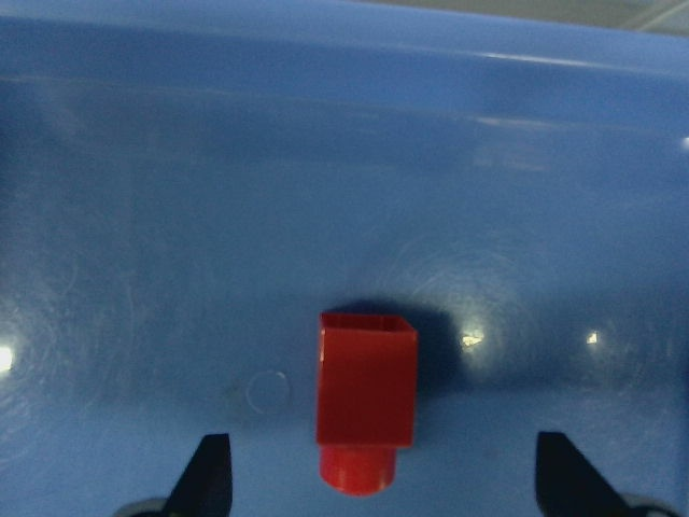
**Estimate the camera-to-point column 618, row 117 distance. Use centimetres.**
It's roughly 18.8 centimeters from the lens.

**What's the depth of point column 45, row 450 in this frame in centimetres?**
It's roughly 18.0 centimeters from the lens.

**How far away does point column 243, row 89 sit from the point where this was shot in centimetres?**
Approximately 17.9 centimeters.

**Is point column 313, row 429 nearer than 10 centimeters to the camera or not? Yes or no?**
no

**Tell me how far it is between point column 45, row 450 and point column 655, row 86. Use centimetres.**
Approximately 25.0 centimeters.

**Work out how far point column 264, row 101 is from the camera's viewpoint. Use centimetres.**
Depth: 18.1 centimeters.

